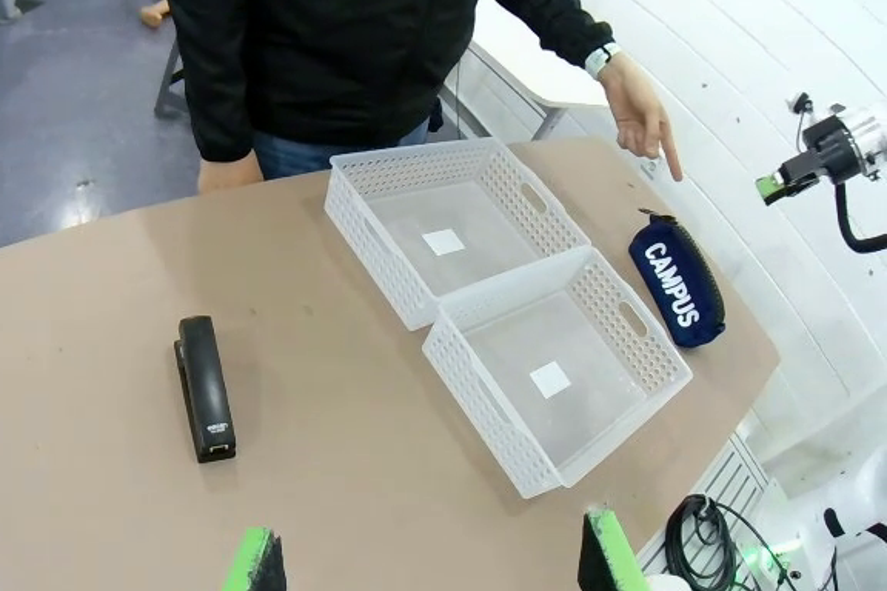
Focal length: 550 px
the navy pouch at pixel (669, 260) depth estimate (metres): 0.760
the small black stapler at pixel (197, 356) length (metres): 0.119
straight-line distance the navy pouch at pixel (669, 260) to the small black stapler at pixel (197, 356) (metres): 0.674
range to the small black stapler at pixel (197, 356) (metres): 0.427
